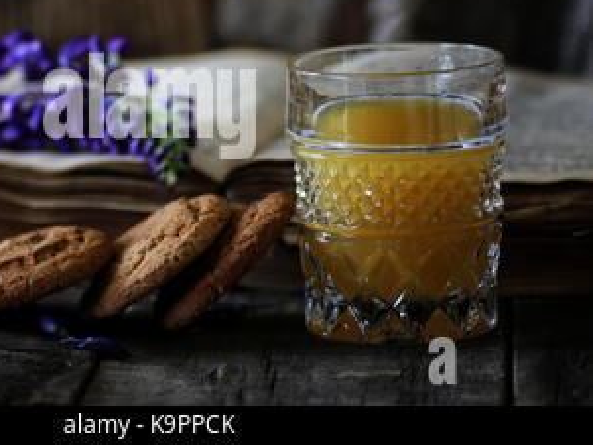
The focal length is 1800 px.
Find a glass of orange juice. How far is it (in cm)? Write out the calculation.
Location: (398, 190)
Edge pixels: (395, 48), (402, 339)
Size in pixels = √((402 − 395)² + (339 − 48)²) = 291 px
Real size ≈ 9.2 cm
Distance = focal length × real size / size in pixels = 1800 × 9.2 / 291 = 56.9 cm
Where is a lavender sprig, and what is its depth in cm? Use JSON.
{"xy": [34, 105], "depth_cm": 68.7}
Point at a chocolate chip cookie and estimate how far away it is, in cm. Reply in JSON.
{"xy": [20, 270], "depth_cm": 58.2}
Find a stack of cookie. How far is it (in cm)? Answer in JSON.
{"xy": [123, 264], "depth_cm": 58.5}
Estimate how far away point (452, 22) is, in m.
0.817
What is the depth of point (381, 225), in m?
0.563
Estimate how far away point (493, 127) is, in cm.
56.3
